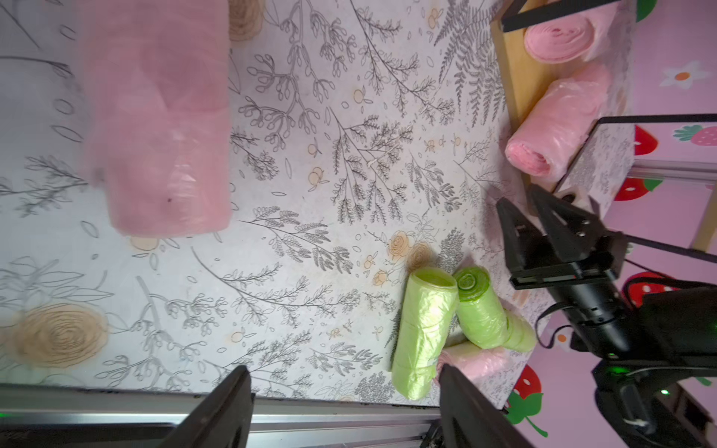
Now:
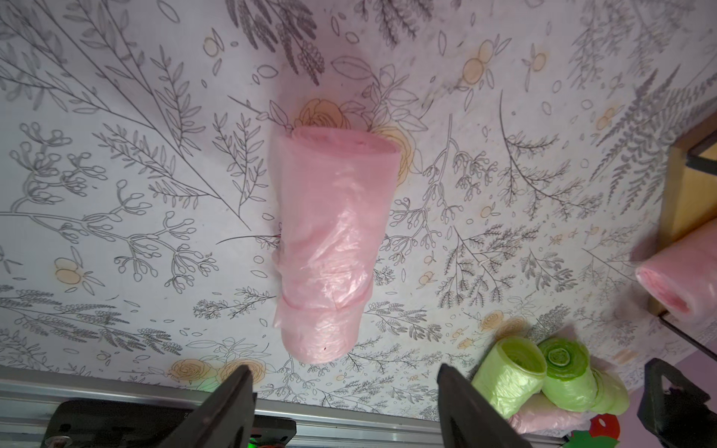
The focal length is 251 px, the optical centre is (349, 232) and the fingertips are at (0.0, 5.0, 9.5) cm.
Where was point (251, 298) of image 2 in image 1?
[59, 180]
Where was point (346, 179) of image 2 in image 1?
out of view
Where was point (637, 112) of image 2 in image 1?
[454, 20]
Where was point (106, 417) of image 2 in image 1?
out of view
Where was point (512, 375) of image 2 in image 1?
[429, 296]
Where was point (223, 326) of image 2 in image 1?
[9, 232]
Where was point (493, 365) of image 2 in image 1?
[411, 297]
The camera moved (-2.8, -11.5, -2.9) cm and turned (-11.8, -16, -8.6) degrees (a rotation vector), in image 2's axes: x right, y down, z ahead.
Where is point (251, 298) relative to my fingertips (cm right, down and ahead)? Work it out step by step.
In image 1: (59, 180)
Lens distortion: small
Without the rotation = (59, 180) rotated by (11.8, 16, 8.6) degrees = (184, 109)
Shift in y = 109 - 298 = -189 px
Pixels from centre = 109 - 232 = -123 px
Depth = (focal length × move down - pixels from centre × move ahead) / shift = (251 × (-11.5) - (-123) × (-2.9)) / (-189) = (-2886.5 - 356.7) / (-189) = -3243.2 / (-189) = 17.2 cm
Right of the camera ≈ -6.7 cm
Down from the camera ≈ 4.3 cm
From the fingertips = (right, down, depth) - fingertips = (-6.7, 4.3, 17.2) - (0.0, 5.0, 9.5) = (-6.7, -0.7, 7.7) cm
Between the fingers? no
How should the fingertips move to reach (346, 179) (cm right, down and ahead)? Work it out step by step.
In image 1: out of view, so can't triangulate
Depth by eye ≈ 10.4 cm
Right of the camera ≈ -0.1 cm
Down from the camera ≈ -2.0 cm
From the fingertips = (right, down, depth) - fingertips = (-0.1, -2.0, 10.4) - (0.0, 5.0, 9.5) = (-0.1, -7.0, 0.9) cm
Between the fingers? no
